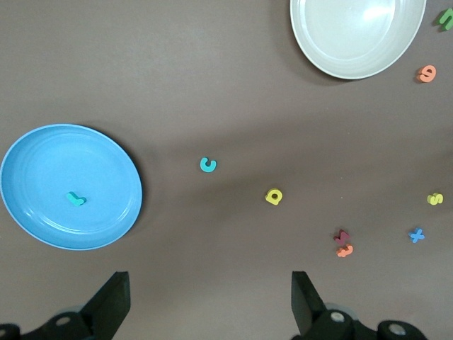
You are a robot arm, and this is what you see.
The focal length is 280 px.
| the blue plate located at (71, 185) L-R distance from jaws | left: 0.231 meters |
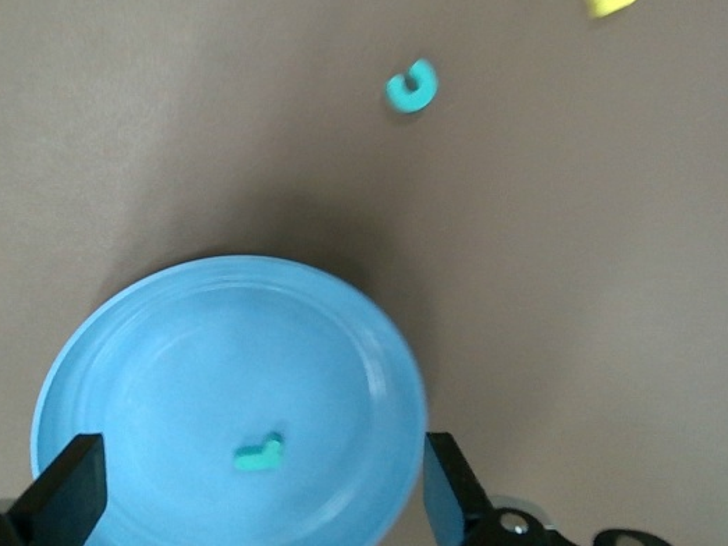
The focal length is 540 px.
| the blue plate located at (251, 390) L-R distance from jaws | left: 0.016 meters |
